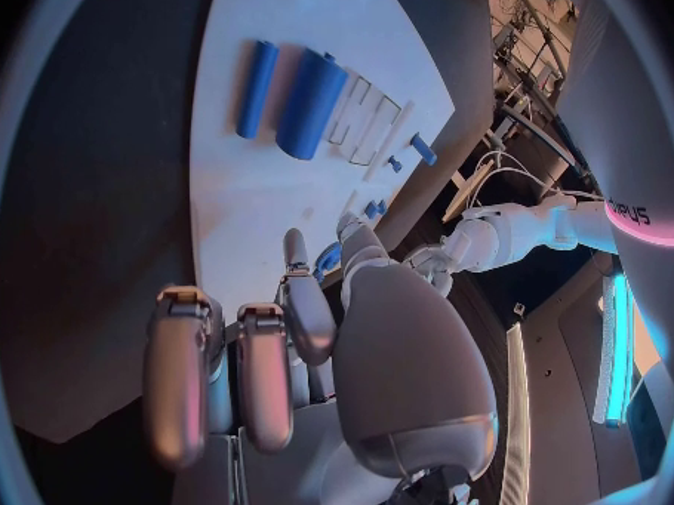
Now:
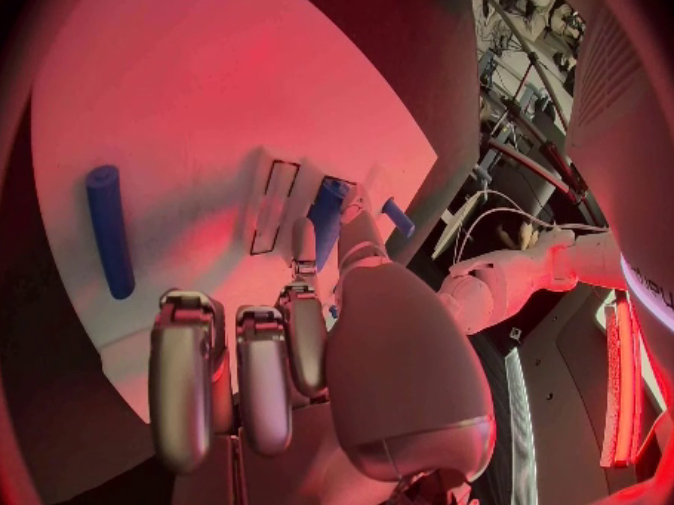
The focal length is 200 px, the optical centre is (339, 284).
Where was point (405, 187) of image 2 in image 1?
[429, 126]
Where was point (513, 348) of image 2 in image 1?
[515, 323]
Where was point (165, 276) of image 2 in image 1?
[266, 141]
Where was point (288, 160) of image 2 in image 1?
[364, 78]
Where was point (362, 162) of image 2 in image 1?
[401, 96]
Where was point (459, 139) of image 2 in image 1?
[475, 98]
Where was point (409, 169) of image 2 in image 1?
[432, 113]
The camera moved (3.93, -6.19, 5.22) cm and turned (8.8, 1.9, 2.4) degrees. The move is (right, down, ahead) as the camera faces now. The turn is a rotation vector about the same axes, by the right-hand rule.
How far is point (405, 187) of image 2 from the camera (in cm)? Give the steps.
In image 1: (429, 126)
Lens distortion: too large to triangulate
Depth ~ 26.0 cm
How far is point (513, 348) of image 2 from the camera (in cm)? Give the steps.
In image 1: (515, 323)
Lens distortion: too large to triangulate
Depth ~ 218.9 cm
